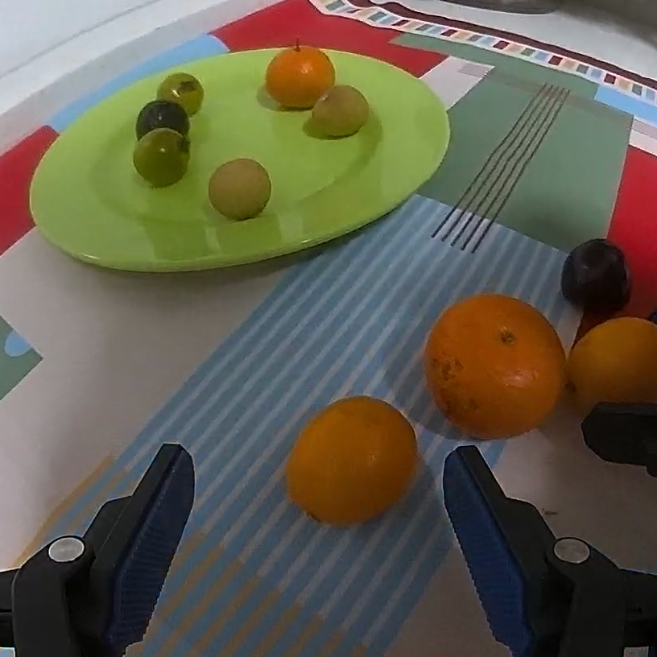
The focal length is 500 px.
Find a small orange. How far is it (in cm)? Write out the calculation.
Location: (350, 460)
Edge pixels: (315, 519), (392, 405)
Size in pixels = √((392 − 315)² + (519 − 405)²) = 138 px
Actual size ≈ 3.5 cm
Distance = focal length × actual size ÷ size in pixels = 500 × 3.5 ÷ 138 = 12.7 cm
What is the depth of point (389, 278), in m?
0.188
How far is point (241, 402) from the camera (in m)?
0.158
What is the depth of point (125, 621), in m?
0.066
